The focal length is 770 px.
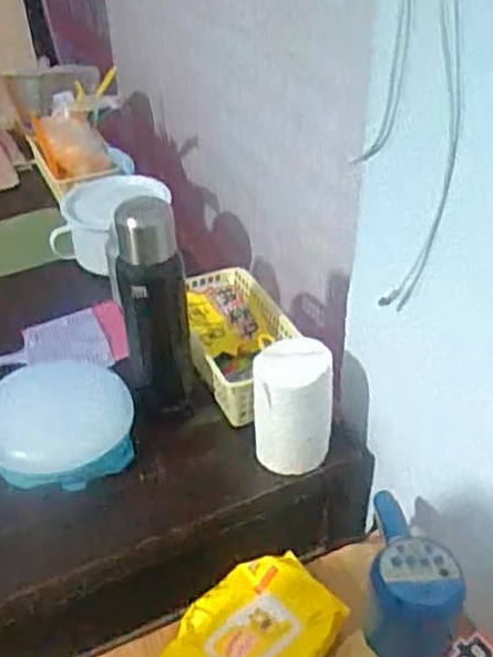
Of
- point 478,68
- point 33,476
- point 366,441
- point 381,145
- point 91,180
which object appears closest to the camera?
point 478,68

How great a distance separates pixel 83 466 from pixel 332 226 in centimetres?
79.1

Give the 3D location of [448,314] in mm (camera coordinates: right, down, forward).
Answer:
(205, -14, 785)

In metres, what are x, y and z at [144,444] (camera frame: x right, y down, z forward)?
(-0.129, 0.147, 0.964)

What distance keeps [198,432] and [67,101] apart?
32.91 inches

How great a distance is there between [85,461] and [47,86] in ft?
3.133

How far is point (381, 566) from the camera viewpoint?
0.688 metres

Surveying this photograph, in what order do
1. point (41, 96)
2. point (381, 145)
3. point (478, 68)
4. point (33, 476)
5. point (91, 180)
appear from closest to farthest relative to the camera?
point (478, 68) → point (381, 145) → point (33, 476) → point (91, 180) → point (41, 96)

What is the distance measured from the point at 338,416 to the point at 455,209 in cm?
32.9

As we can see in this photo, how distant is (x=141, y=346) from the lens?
102.2 cm

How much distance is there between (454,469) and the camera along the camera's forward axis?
0.838m

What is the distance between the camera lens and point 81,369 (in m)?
0.991

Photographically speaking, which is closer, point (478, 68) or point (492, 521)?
point (478, 68)

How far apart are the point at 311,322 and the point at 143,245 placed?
48.4cm

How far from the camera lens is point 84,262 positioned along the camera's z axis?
1.293m

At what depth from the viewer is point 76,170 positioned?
4.648 ft

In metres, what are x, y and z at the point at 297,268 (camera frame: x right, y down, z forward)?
(0.105, -0.123, 1.598)

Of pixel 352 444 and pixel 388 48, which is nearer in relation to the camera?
pixel 388 48

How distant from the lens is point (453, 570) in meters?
0.668

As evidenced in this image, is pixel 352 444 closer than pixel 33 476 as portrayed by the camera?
No

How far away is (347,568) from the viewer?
91.1 cm

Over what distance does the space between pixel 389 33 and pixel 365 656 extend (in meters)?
0.628

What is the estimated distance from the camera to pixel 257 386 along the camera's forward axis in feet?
2.832
